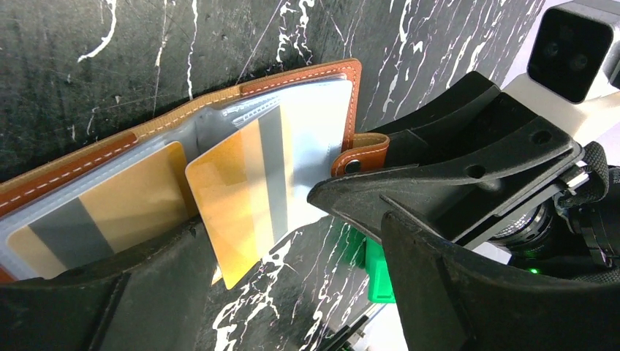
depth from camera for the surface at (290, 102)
roughly 12.9 cm
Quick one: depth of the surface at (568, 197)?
roughly 19.6 cm
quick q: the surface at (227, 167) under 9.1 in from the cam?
yes
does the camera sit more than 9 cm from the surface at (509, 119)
yes
